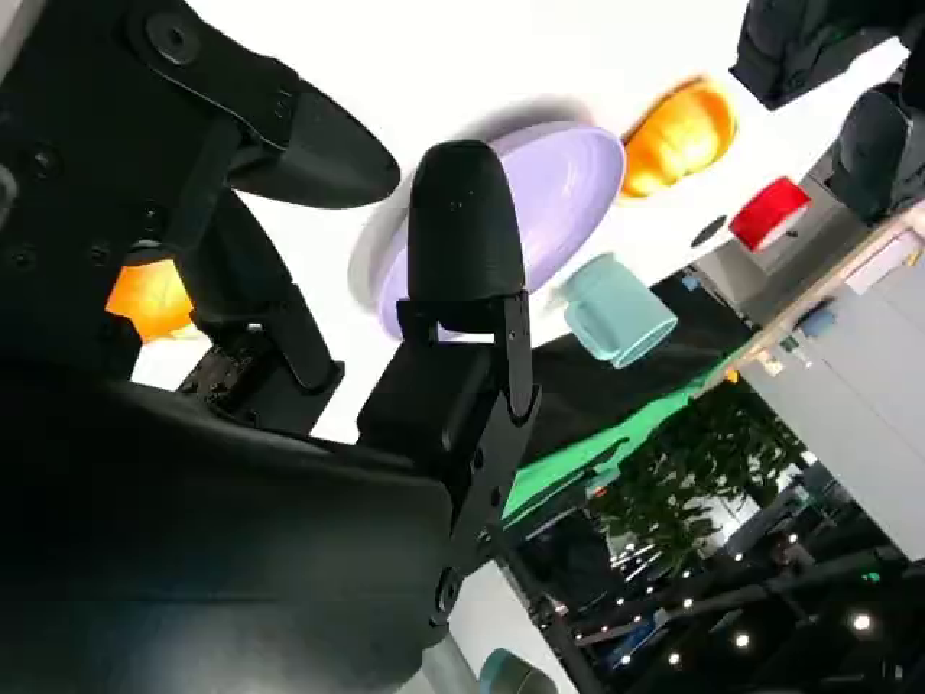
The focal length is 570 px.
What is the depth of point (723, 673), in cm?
423.6
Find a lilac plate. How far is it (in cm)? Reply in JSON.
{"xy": [564, 166], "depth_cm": 38.0}
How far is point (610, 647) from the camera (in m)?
4.563
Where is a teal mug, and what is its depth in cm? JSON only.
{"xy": [614, 314], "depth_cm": 55.5}
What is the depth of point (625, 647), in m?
4.520
